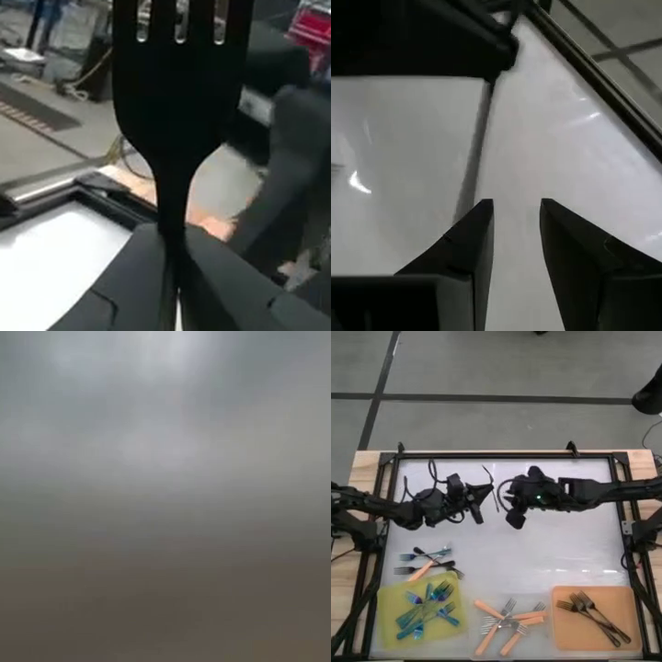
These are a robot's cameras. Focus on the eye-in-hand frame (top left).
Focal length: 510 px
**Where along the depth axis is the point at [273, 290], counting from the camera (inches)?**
It's about 3.0 in away.

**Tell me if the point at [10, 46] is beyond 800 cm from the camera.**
no

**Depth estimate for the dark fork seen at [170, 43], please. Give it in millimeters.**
The depth is 94 mm.

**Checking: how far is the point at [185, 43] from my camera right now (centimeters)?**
9.5 cm from the camera.

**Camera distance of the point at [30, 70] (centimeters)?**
About 435.6 cm.

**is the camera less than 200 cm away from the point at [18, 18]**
no

